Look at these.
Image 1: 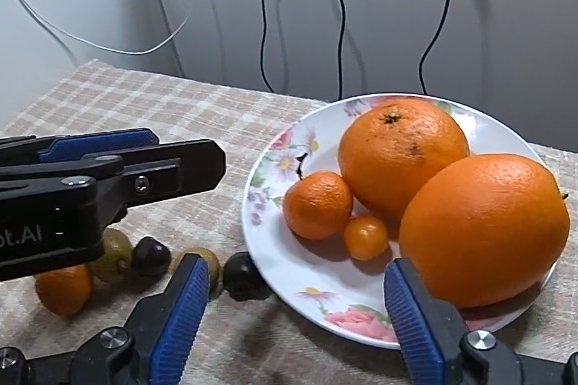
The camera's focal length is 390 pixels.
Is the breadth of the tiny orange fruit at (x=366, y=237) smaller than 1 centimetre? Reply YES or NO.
NO.
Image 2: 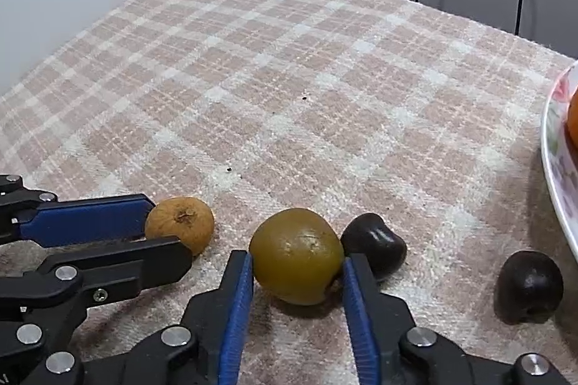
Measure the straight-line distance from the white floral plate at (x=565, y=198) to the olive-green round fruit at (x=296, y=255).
Approximately 9.4 centimetres.
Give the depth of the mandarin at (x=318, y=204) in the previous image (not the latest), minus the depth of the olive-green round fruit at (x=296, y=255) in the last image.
7.2 centimetres.
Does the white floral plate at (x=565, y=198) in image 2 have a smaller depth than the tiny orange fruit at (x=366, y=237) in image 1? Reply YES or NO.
YES.
